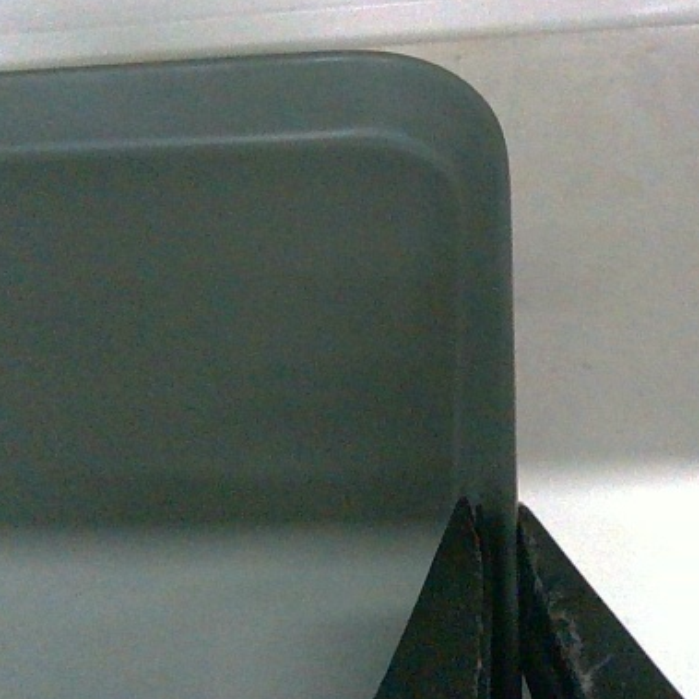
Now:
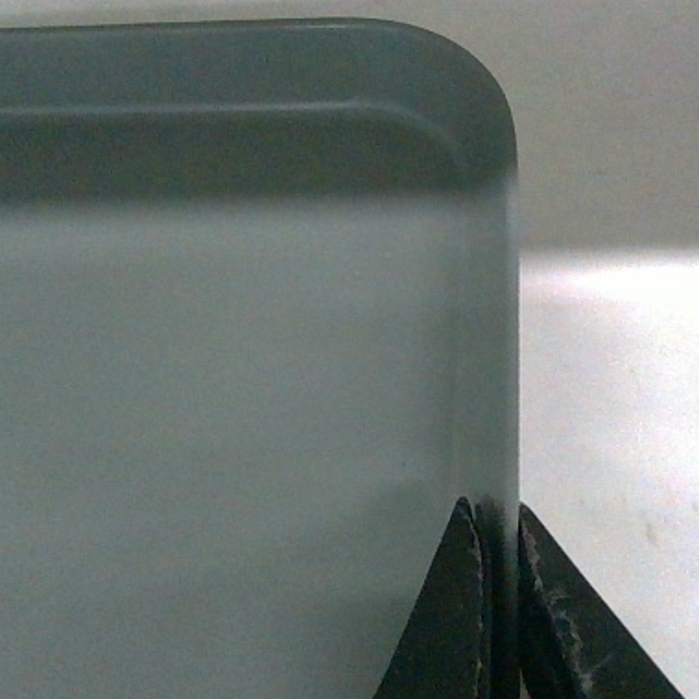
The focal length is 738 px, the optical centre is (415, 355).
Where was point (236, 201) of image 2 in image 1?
[142, 551]
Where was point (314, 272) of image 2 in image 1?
[227, 654]
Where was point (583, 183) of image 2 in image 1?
[567, 380]
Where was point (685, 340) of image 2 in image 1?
[680, 583]
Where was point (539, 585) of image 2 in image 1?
on the gripper
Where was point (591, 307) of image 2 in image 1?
[575, 538]
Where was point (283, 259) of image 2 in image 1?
[191, 634]
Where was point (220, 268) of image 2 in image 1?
[117, 644]
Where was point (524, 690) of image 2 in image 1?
on the gripper
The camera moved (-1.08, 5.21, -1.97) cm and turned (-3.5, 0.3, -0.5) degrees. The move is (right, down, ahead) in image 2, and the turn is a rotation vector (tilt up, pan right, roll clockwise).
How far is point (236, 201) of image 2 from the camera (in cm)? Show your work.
Same point in image 1: (142, 551)
Lens distortion: small
Corrected for the turn = (142, 551) rotated by (3.5, -0.3, 0.5) degrees = (140, 501)
Parallax in y = 501 - 201 = 300 px
Pixels from centre = 501 - 355 = 146 px
Depth = (focal length * move down - pixels from centre * move ahead) / parallax = (738 * 5.21 - 146 * (-1.97)) / 300 = (3844.98 - (-287.62)) / 300 = 4132.6 / 300 = 13.8 cm
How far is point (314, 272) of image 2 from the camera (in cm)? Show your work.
Same point in image 1: (227, 654)
Lens distortion: small
Corrected for the turn = (227, 654) rotated by (3.5, -0.3, 0.5) degrees = (225, 601)
Parallax in y = 601 - 272 = 329 px
Pixels from centre = 601 - 355 = 246 px
Depth = (focal length * move down - pixels from centre * move ahead) / parallax = (738 * 5.21 - 246 * (-1.97)) / 329 = (3844.98 - (-484.62)) / 329 = 4329.6 / 329 = 13.2 cm
